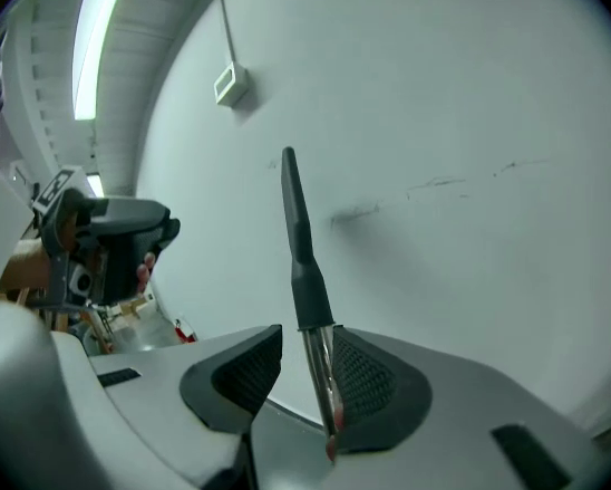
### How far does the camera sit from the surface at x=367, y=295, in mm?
301 mm or so.

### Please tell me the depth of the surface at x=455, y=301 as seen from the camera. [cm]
Its depth is about 21.4 cm.

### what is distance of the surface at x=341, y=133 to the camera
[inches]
About 9.7 in.

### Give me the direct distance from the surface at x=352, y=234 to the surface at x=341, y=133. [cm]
Just about 17.6 cm.

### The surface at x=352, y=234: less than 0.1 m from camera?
No

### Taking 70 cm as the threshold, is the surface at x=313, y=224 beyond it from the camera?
No

